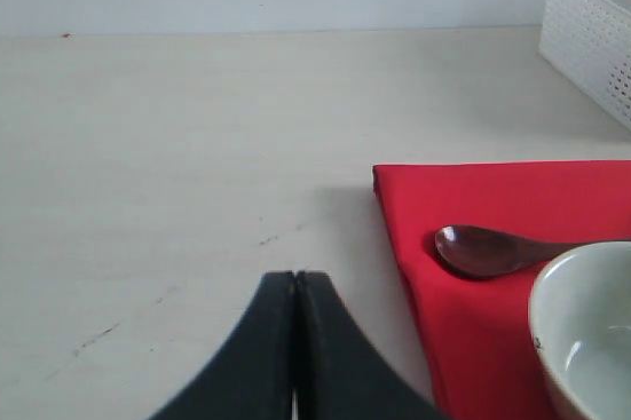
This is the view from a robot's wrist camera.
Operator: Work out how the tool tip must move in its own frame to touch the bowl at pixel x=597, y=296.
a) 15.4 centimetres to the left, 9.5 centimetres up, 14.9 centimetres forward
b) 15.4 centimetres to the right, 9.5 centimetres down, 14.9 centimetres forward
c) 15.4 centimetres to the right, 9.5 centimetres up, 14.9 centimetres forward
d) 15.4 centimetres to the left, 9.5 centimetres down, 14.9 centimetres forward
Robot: b
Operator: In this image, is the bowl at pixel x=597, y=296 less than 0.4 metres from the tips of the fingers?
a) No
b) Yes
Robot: b
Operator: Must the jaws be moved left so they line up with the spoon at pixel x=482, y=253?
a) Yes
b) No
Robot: b
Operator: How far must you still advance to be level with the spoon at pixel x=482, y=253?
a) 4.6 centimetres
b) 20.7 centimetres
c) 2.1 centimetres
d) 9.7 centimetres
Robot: b
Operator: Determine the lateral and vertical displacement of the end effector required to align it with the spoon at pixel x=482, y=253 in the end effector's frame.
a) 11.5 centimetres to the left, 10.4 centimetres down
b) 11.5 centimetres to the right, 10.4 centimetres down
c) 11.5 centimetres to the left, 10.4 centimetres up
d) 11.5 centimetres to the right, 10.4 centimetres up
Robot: b
